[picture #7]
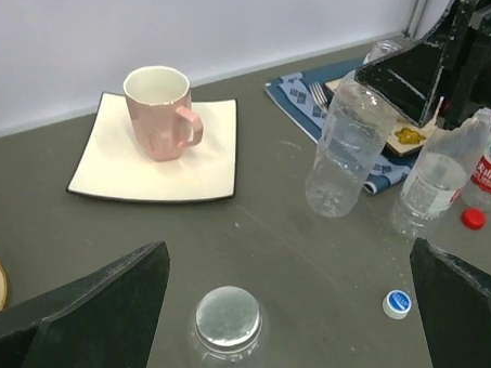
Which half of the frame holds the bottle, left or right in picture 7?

Right

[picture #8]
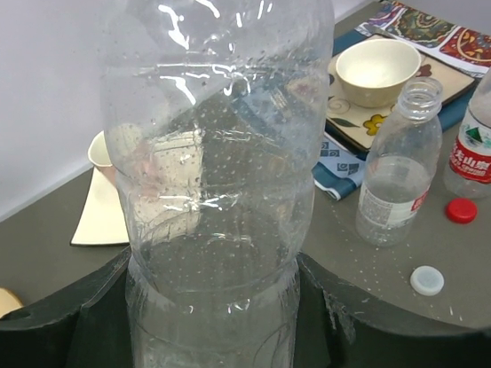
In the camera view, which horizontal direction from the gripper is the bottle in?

Right

